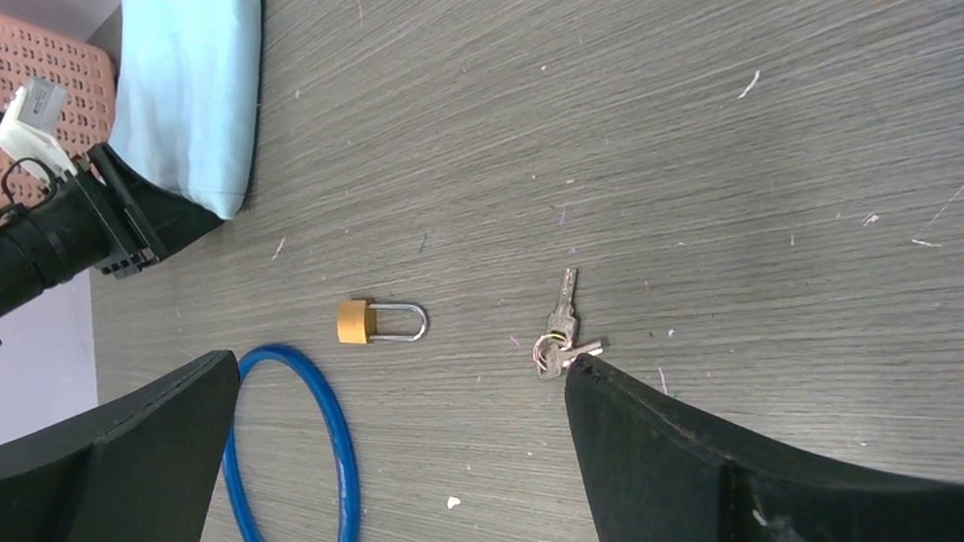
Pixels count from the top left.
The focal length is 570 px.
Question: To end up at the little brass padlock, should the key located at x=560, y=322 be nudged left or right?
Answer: left

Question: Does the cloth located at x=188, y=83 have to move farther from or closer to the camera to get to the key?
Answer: closer

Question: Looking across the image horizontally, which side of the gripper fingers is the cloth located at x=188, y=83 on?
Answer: left

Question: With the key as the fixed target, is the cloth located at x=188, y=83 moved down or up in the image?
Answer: down

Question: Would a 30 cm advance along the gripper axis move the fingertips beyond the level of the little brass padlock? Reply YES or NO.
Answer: YES

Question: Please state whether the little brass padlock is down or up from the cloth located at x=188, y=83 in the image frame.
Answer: down

